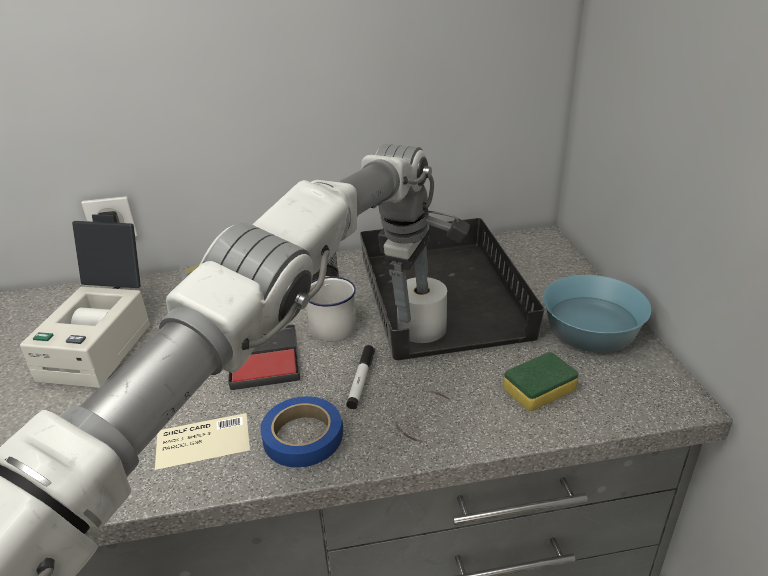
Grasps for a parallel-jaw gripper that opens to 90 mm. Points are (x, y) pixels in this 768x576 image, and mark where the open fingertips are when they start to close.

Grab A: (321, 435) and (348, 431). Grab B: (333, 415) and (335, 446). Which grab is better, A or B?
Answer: A

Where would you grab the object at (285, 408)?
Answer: [[320, 431], [349, 425]]

